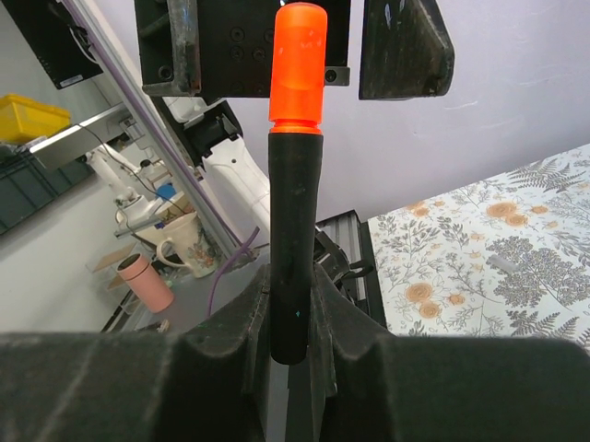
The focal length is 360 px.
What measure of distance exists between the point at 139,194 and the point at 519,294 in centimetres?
127.0

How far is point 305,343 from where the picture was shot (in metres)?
0.121

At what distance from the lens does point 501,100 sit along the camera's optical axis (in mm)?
666

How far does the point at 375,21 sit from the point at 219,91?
74 mm

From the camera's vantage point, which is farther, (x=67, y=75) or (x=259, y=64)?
(x=67, y=75)

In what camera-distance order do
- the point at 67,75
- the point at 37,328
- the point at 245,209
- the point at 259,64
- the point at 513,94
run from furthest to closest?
the point at 37,328
the point at 67,75
the point at 513,94
the point at 245,209
the point at 259,64

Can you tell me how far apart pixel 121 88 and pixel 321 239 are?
49.6 centimetres

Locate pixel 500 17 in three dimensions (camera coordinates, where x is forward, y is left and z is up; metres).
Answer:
(0.601, -0.344, 0.348)

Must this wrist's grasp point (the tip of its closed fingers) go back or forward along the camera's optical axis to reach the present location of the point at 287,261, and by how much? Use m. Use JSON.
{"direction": "back", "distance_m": 0.039}

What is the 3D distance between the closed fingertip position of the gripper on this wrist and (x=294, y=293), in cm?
3.6

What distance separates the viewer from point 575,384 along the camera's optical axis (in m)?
0.032

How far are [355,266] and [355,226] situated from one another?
209mm

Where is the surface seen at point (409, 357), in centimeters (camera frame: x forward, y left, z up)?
(3.3, -1.1, -1.2)

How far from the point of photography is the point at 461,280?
1.695 ft

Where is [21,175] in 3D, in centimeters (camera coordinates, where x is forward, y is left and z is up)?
(220.5, 168.6, 30.6)

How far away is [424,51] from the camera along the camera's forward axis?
0.365 ft

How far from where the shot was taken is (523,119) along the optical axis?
67.8 centimetres

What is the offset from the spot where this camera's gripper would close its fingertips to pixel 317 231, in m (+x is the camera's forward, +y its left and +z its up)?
(0.347, -0.032, 0.010)

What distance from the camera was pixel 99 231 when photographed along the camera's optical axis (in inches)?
104.87

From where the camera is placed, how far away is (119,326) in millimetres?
2441

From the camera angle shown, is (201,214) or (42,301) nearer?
(201,214)

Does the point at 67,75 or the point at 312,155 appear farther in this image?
the point at 67,75

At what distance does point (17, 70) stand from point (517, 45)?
3.297 m

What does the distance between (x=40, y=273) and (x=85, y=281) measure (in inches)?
12.46

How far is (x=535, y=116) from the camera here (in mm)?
673

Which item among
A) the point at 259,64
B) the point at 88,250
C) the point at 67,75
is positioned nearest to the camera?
the point at 259,64

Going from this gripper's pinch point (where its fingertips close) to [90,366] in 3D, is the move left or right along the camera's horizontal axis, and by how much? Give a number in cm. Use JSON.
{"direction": "left", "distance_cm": 1.8}
